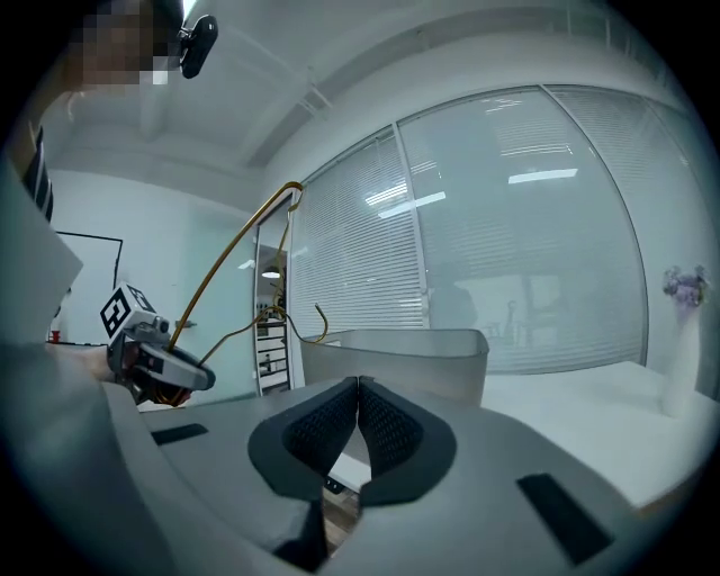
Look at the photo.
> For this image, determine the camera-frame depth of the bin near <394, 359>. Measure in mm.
The camera is 211 mm from the bin near <394, 359>.
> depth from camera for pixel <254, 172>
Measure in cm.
Pixel <254, 172> sits about 204.2 cm away.
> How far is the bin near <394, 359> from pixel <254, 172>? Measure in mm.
That's roughly 3107 mm.
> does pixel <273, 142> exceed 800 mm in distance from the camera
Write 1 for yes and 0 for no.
1
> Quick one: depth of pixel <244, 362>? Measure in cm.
It's about 171.6 cm away.
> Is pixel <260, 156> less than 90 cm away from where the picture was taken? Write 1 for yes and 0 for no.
0
